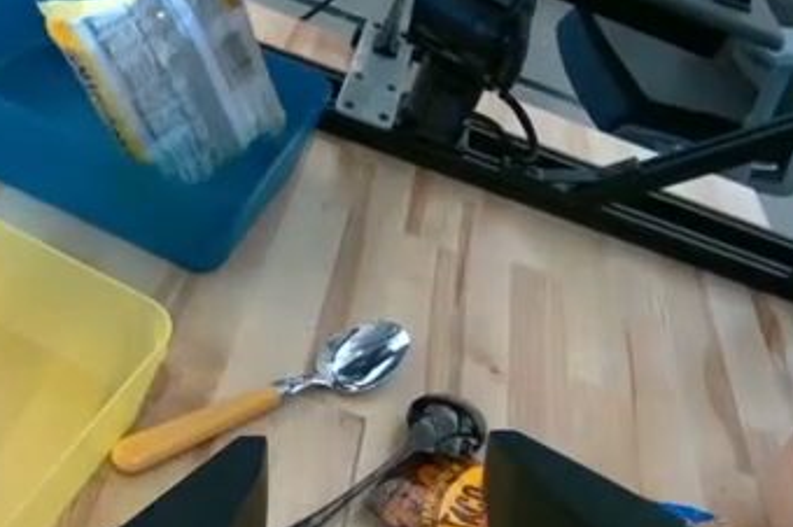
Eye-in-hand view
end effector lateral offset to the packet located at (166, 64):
92 mm to the left
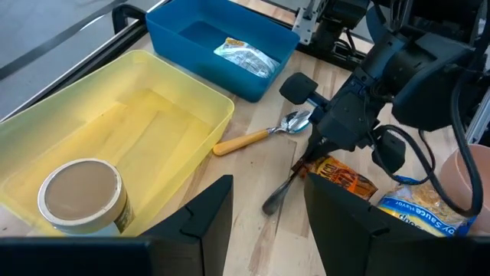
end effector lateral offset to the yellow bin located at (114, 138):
203 mm to the left
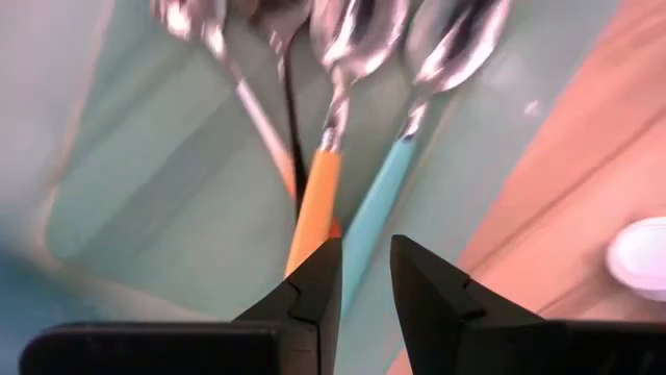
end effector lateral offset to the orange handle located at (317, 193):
19 mm to the left
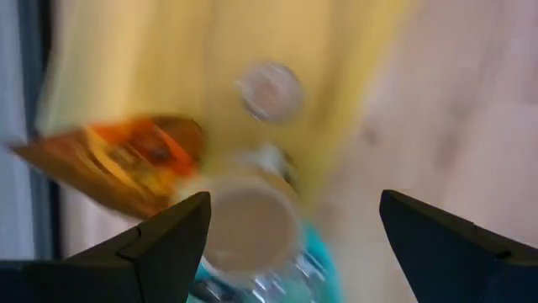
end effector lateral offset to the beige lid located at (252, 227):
19 mm to the left
